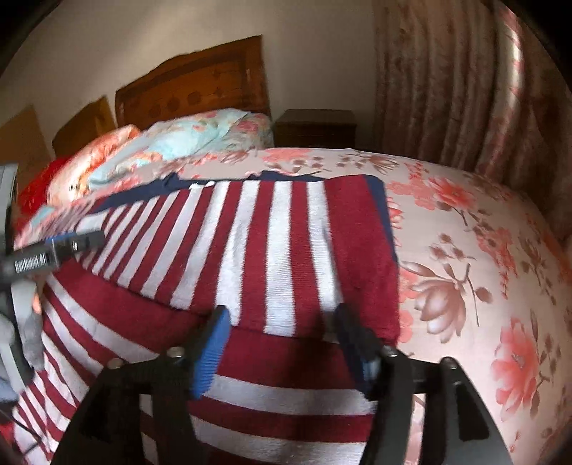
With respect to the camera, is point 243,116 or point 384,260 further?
point 243,116

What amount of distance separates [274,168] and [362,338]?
237 millimetres

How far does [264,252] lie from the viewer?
15.3cm

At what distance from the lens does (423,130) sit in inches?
20.02

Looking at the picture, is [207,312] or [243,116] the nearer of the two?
[207,312]

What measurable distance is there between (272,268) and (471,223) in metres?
0.218

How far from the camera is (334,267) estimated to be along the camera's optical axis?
140 millimetres

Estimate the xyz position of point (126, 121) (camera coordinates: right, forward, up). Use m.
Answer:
(-1.471, 1.424, 1.193)

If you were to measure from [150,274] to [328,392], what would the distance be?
14.9 cm

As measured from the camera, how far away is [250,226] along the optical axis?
17.0cm

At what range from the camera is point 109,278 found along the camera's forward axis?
0.516 ft

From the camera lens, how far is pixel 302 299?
5.03 inches

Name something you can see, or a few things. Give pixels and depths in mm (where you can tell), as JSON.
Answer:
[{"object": "flowered bed", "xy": [483, 251]}, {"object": "headboard", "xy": [192, 89], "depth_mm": 1205}, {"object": "striped garment", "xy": [272, 251], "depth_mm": 153}, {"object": "pillows", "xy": [200, 135], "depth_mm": 881}]

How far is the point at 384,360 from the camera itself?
6.9 cm

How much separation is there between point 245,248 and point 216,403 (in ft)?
0.343

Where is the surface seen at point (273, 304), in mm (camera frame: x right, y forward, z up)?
(-5, 128, -33)

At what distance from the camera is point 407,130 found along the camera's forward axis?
0.695 meters

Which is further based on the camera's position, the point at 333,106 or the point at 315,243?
the point at 333,106
